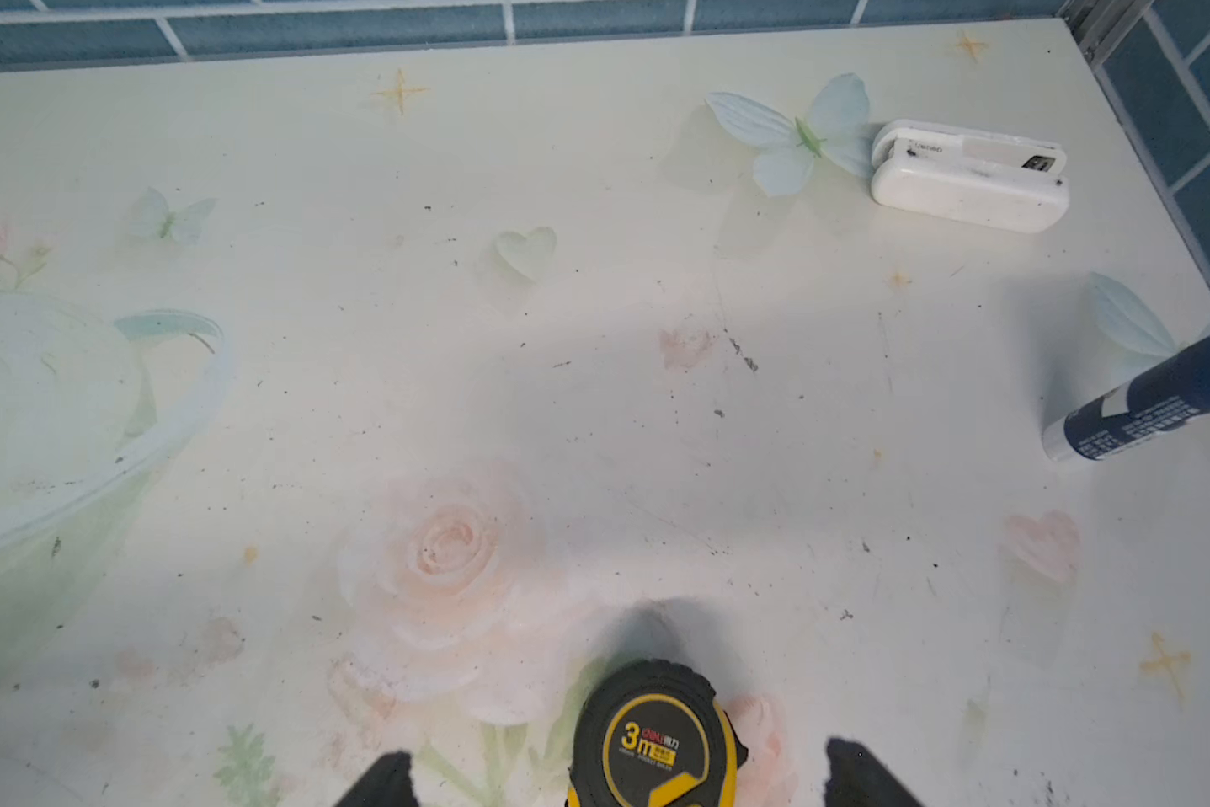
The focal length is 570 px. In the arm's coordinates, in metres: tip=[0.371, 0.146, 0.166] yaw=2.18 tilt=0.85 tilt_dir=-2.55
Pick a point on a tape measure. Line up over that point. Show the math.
Tape measure: at (658, 752)
Where the gripper would land: (603, 731)
Gap right in the picture ~ 0.020 m
Gap up in the picture ~ -0.007 m
Picture right, in the arm's axes = (cos(yaw), sin(yaw)) = (cos(2.18), sin(2.18)) = (-0.572, 0.820)
Picture up, in the arm's axes = (-sin(yaw), cos(yaw)) = (-0.820, -0.572)
Move = gap right * picture right + gap up * picture up = 0.020 * (-0.572, 0.820) + (-0.007) * (-0.820, -0.572) = (-0.006, 0.020) m
Goal = tip + move = (0.371, 0.146) + (-0.006, 0.020) = (0.365, 0.166) m
Length of the move = sqrt((-0.006)**2 + 0.020**2) = 0.021 m
Lined up to begin with (within 0.02 m)? 0.021 >= 0.02, so no
